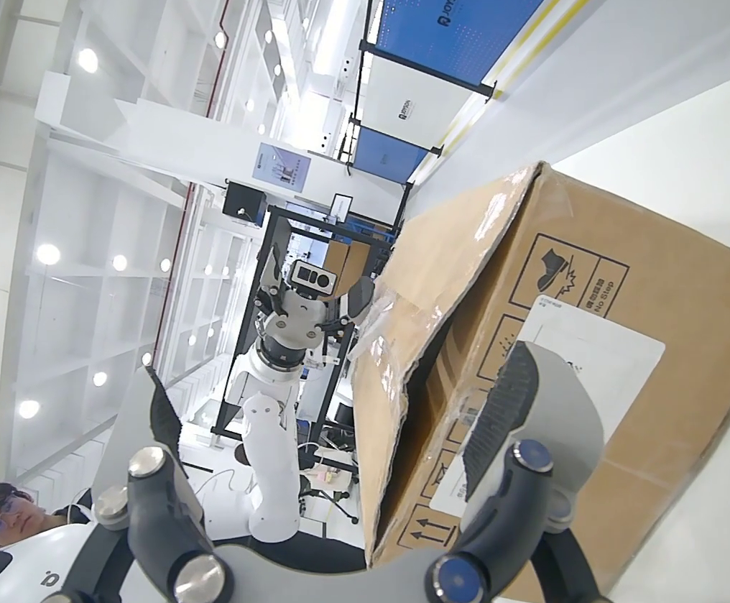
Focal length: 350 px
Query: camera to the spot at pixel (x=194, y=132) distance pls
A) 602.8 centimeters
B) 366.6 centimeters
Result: B) 366.6 centimeters
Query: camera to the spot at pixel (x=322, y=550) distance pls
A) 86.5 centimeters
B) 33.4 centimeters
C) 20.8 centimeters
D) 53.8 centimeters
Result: A) 86.5 centimeters
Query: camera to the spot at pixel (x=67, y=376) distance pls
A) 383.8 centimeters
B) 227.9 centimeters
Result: A) 383.8 centimeters
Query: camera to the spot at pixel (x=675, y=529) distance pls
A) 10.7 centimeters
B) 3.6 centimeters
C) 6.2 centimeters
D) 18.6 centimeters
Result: D) 18.6 centimeters
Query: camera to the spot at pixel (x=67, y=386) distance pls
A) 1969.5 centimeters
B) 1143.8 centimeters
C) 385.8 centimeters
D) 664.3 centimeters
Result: C) 385.8 centimeters
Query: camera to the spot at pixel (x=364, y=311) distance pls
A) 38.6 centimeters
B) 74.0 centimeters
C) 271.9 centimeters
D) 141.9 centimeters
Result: A) 38.6 centimeters
